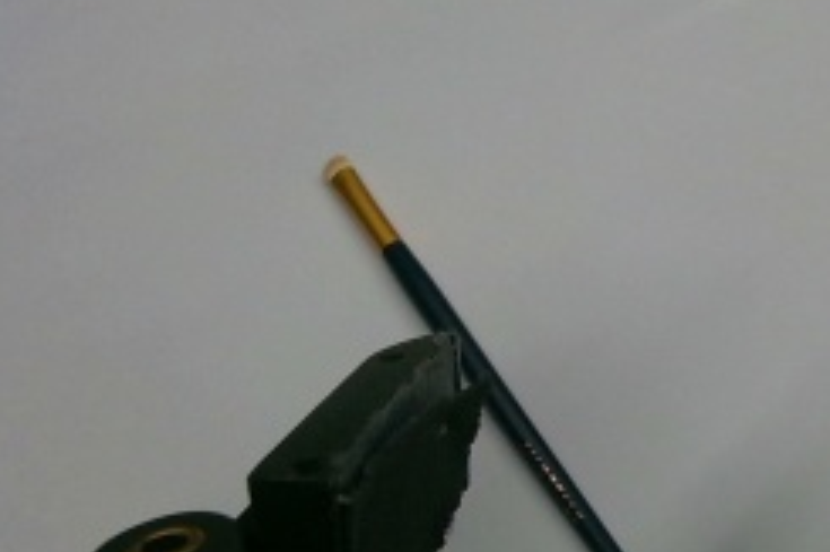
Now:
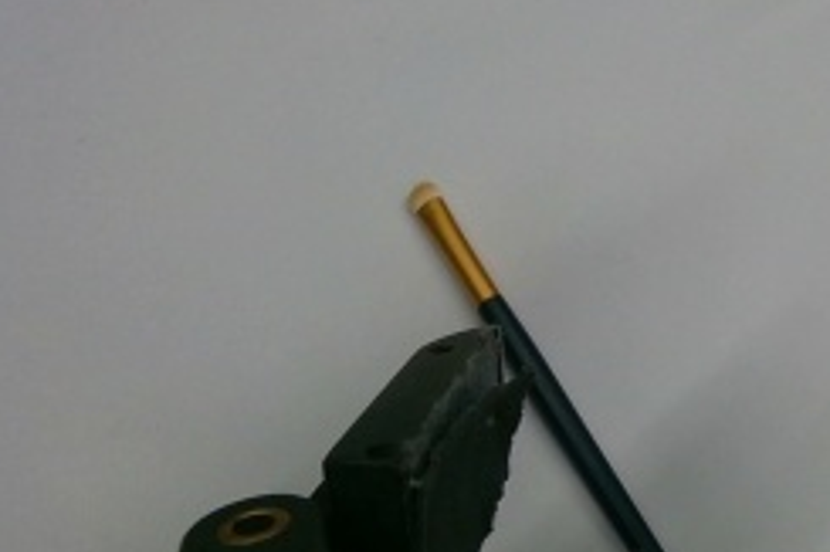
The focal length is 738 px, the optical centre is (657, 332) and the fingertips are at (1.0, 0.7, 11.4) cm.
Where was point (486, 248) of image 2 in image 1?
[392, 209]
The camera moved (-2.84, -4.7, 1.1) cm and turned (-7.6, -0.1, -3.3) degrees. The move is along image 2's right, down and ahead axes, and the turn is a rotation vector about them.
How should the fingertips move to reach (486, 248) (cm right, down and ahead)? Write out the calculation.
Match in image 1: (392, 209)
Lens distortion: small
Corrected for the turn = (392, 209) rotated by (7.6, 0.1, 3.3) degrees = (395, 90)
Disparity in y = 90 - 248 = -158 px
Pixels from centre = 90 - 332 = -242 px
Depth = (focal length * move down - pixels from centre * move ahead) / disparity = (738 * (-4.7) - (-242) * 1.1) / (-158) = (-3468.6 - (-266.2)) / (-158) = -3202.4 / (-158) = 20.3 cm
Right of the camera = (x - centre x) * depth / focal length = (486 - 657) * 20.3 / 738 = -4.7 cm
Down from the camera = (y - centre y) * depth / focal length = (248 - 332) * 20.3 / 738 = -2.3 cm
From the fingertips = (right, down, depth) - fingertips = (-4.7, -2.3, 20.3) - (1.0, 0.7, 11.4) = (-5.7, -3.0, 8.9) cm
Would closing now pinch that exact spot? no
